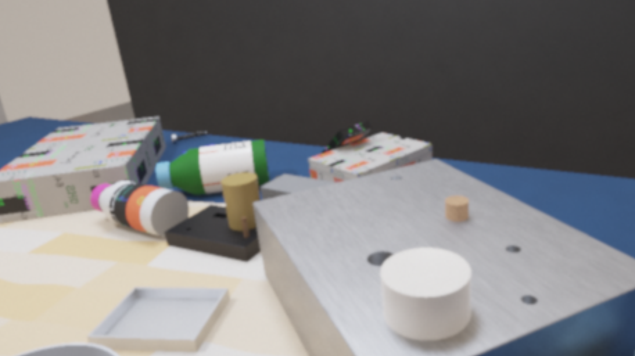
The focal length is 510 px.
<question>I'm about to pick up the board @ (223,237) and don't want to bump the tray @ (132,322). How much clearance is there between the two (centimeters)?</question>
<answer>5.2</answer>
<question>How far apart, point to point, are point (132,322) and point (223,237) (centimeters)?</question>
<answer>10.6</answer>
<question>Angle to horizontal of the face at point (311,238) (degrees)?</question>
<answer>0</answer>
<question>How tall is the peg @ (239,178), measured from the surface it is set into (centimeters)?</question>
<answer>4.4</answer>
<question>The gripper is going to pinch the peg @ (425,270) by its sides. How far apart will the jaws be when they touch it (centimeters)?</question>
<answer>4.2</answer>
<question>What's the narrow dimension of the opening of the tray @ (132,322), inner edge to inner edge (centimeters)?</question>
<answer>5.3</answer>
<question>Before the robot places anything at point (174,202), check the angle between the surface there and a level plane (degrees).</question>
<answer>90</answer>
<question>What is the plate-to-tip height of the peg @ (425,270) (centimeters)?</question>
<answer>2.3</answer>
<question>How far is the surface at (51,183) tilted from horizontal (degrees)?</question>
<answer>90</answer>
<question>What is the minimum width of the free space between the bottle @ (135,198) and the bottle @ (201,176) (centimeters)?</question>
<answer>2.6</answer>
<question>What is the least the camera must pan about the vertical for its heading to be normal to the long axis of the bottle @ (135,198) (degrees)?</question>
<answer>36</answer>
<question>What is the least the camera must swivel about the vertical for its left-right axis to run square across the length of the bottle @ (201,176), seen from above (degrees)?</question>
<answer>85</answer>
